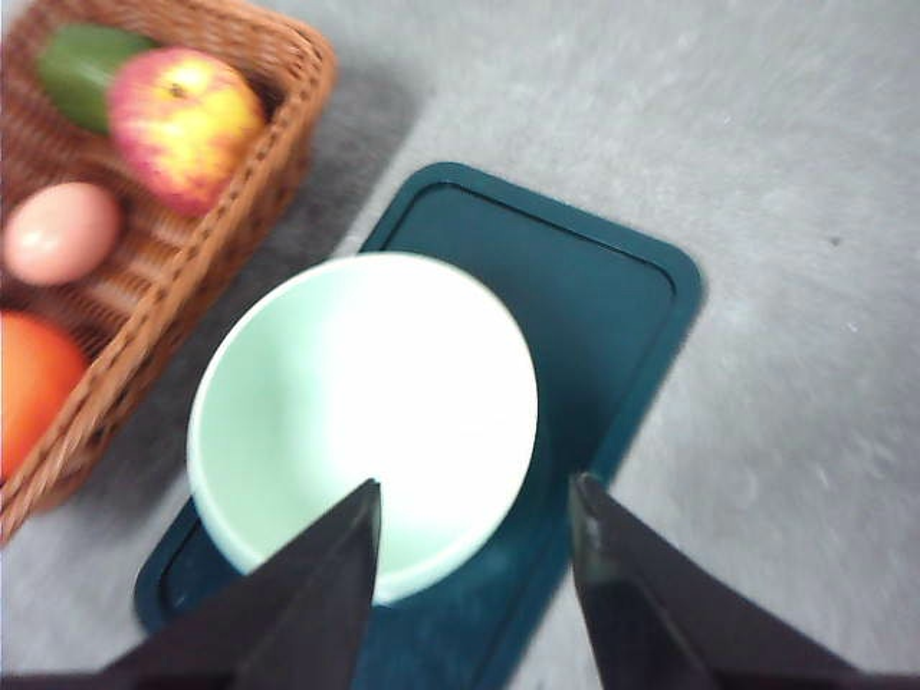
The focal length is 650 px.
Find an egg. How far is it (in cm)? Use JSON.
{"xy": [59, 232], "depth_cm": 31.7}
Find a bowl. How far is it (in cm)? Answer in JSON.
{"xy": [358, 416], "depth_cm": 29.2}
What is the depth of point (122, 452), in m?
0.319
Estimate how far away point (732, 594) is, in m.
0.082
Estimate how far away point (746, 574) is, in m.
0.260
